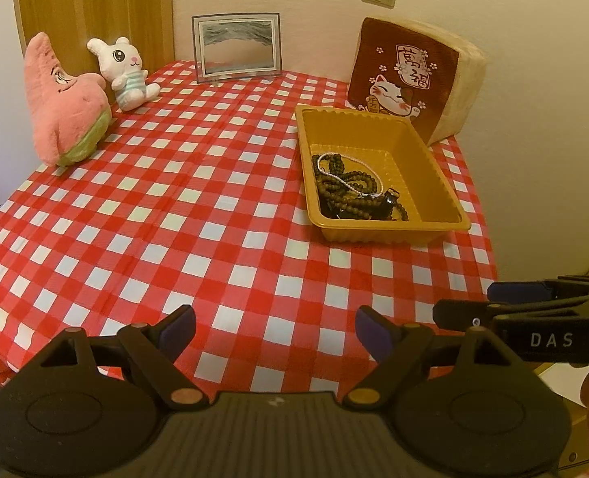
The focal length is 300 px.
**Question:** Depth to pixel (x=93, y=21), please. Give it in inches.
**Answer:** 15.2 in

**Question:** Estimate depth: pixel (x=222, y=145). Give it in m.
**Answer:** 0.478 m

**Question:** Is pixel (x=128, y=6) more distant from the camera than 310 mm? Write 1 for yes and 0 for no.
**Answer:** 1

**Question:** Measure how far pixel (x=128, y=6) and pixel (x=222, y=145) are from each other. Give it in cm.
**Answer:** 45.3 cm

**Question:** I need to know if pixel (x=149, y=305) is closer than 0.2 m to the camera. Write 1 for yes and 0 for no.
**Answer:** 0

